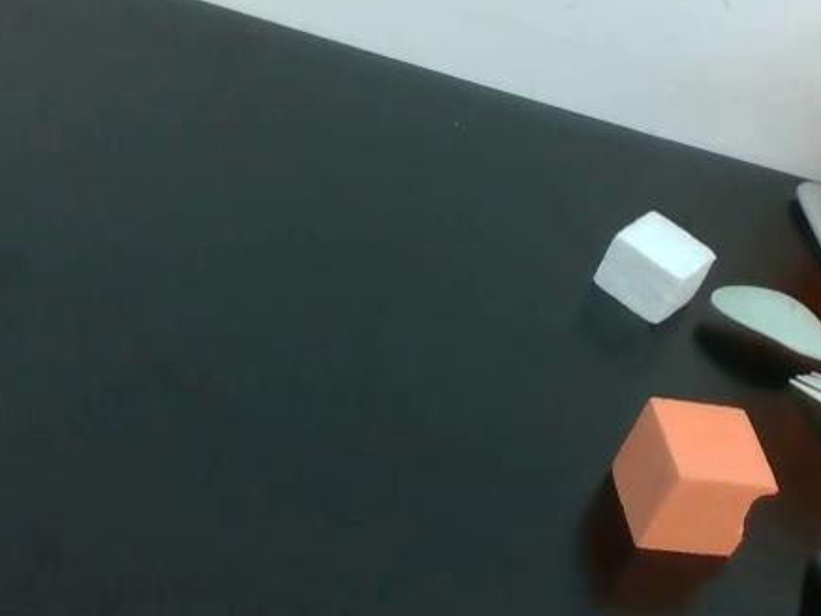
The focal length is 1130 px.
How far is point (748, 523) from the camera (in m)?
0.407
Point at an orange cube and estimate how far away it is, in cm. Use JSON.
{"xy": [688, 468], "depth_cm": 36.1}
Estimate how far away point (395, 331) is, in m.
0.431
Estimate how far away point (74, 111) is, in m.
0.479
